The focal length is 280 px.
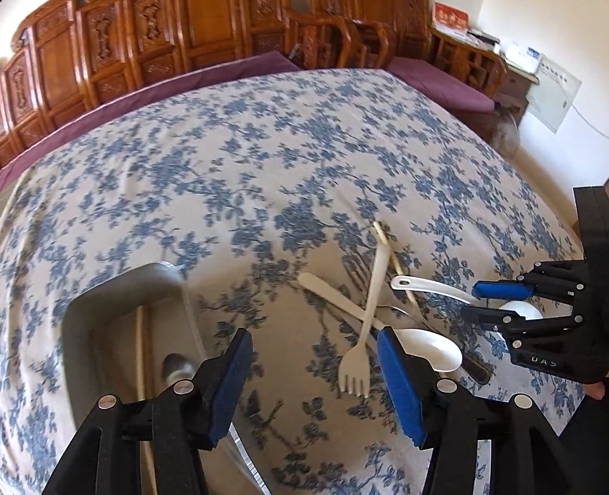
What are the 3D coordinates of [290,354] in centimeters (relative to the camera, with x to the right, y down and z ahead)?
(-1.1, 8.4, 20.6)

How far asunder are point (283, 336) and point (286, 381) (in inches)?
1.49

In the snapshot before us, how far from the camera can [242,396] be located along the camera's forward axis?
18.4cm

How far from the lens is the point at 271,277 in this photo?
0.806ft

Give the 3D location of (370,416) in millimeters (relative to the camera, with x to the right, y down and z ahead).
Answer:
(50, 128, 176)

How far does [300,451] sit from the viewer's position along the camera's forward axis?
0.526 ft

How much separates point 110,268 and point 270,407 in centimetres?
22.0

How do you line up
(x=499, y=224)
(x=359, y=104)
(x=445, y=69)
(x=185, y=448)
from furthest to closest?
(x=445, y=69), (x=359, y=104), (x=499, y=224), (x=185, y=448)

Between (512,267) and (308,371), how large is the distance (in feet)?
0.872

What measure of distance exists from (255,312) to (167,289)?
8.0 centimetres

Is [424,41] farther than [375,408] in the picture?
Yes

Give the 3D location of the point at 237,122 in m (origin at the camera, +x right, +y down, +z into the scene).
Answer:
(-0.112, -0.207, 0.410)

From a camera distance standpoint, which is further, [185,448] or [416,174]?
[416,174]

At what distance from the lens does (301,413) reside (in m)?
0.178

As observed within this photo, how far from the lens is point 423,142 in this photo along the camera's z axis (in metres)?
0.398

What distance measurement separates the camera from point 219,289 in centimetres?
23.7

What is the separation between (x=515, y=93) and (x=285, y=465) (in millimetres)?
1852

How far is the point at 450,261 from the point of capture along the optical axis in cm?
26.2

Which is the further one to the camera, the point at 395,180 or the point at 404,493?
the point at 395,180

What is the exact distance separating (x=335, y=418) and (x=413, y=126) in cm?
45.8

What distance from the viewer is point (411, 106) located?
48.7 cm

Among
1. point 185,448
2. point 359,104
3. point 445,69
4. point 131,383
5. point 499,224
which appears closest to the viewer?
point 185,448

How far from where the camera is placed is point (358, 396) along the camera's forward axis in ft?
0.610
